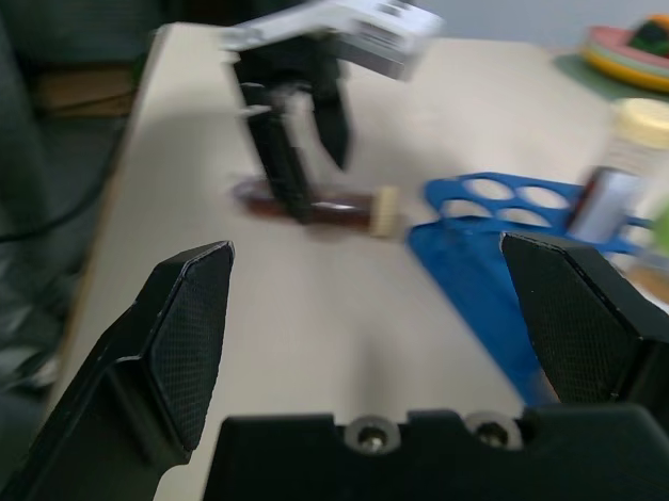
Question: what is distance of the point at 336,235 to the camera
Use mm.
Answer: 277

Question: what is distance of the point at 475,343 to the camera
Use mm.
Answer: 228

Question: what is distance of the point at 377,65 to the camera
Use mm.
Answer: 214

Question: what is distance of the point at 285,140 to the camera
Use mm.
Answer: 223

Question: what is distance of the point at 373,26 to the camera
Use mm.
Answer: 198

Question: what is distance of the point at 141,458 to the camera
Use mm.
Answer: 66

